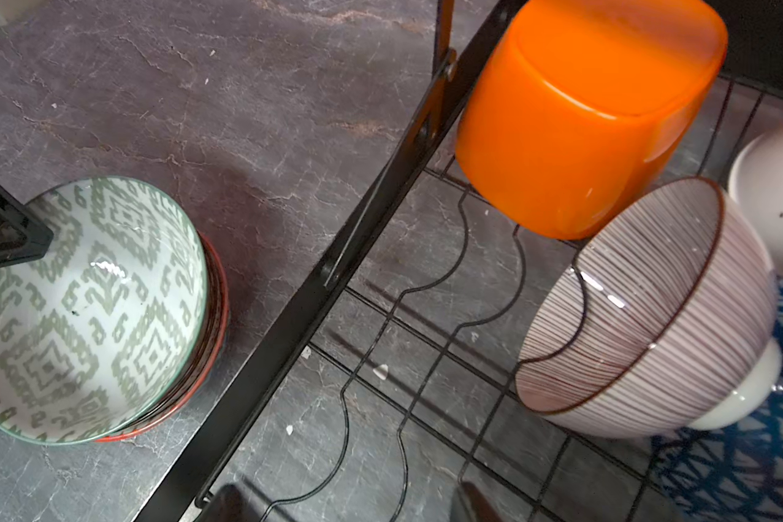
Query: Measured horizontally, which side edge of the photo is a shorter distance from the striped bowl at column 651, row 349: right or left?
[A] right [B] left
Result: A
Query: Which way, right or left, should you tell someone standing behind the camera and facing the same way to turn so the green-patterned bowl at column 79, row 326 is straight ahead?
[A] right [B] left
Result: B
